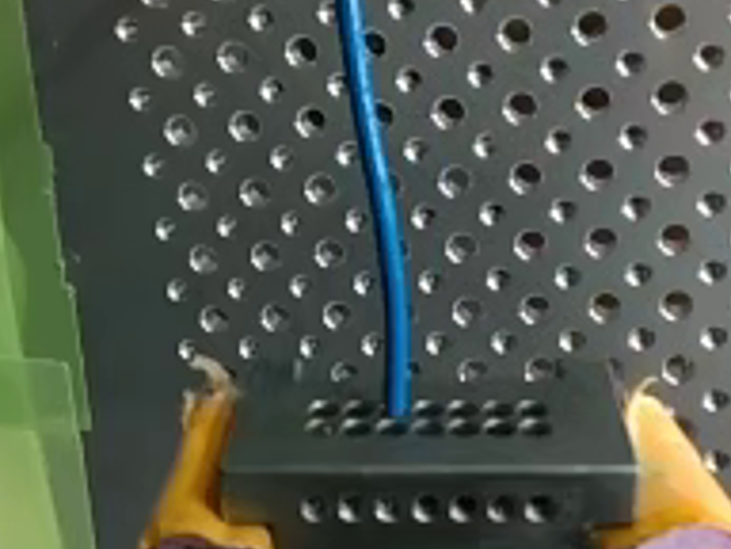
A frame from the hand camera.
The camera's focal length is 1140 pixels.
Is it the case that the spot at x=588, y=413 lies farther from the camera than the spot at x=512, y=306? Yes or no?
no

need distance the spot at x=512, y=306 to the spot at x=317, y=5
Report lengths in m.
0.10m

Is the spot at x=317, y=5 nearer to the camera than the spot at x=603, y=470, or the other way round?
the spot at x=603, y=470

